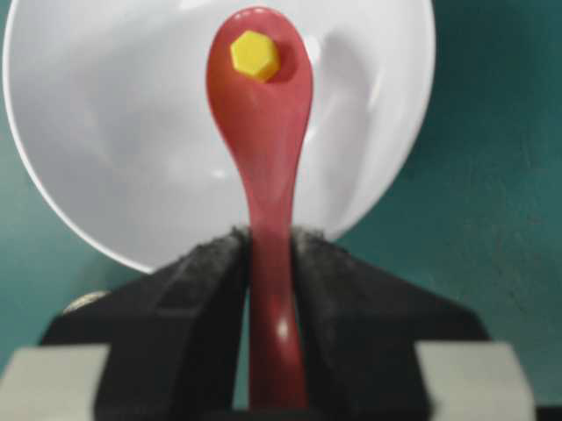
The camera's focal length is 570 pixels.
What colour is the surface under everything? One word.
Teal
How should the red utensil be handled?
Hold it firmly by the handle and keep it level so that the yellow piece doesn't fall off.
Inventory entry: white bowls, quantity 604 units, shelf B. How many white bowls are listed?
The entry lists 604 units of white bowls.
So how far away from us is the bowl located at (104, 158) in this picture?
Its depth is about 0.232m.
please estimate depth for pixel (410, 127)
The depth is 0.185m.
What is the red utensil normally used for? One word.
Eating
